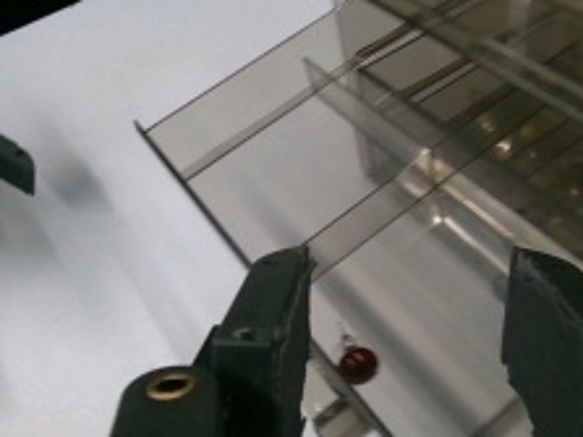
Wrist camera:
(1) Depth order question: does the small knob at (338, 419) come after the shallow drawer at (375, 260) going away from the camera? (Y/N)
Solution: N
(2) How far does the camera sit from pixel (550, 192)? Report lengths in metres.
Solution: about 0.170 m
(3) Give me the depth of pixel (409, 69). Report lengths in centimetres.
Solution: about 20.3 cm
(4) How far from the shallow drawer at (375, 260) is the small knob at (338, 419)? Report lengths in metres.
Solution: about 0.130 m
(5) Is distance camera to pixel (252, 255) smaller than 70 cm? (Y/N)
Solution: Y
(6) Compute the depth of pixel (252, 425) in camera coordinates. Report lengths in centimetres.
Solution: about 7.1 cm
